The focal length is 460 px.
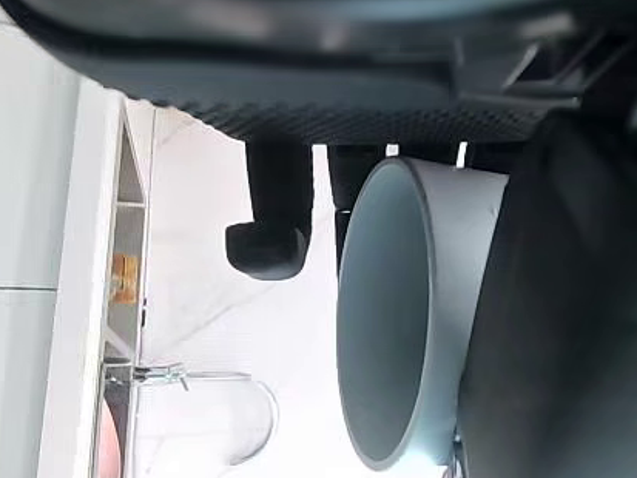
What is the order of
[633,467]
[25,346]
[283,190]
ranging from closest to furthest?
[633,467], [283,190], [25,346]

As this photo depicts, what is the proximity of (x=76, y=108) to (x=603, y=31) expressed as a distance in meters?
0.82

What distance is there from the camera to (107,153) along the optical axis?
715 millimetres

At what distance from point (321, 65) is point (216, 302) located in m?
1.23

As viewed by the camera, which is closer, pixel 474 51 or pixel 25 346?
pixel 474 51

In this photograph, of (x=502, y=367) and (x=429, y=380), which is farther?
(x=429, y=380)

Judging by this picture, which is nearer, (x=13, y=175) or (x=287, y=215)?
(x=287, y=215)

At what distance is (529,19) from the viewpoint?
4.5 centimetres

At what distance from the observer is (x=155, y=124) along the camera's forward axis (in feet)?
4.46

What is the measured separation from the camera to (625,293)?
1.56 inches

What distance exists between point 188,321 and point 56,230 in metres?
0.57

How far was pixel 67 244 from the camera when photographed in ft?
2.16

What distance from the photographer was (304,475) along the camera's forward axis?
114.3 centimetres

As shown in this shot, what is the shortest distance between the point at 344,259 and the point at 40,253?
0.65 meters

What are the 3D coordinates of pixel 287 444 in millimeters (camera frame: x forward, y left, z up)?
(1159, 77, -533)

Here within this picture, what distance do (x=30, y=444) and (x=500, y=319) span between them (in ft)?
2.32

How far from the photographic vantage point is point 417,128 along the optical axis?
0.09 metres

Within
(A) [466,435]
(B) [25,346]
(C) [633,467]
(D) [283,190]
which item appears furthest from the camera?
(B) [25,346]

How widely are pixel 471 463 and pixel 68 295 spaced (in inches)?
26.33

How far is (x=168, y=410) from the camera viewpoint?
44.33 inches

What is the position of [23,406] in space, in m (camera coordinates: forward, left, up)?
(0.611, 0.370, -0.214)

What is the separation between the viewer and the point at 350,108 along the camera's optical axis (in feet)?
0.21

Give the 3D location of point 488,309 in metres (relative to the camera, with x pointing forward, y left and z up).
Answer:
(0.062, -0.024, -0.010)
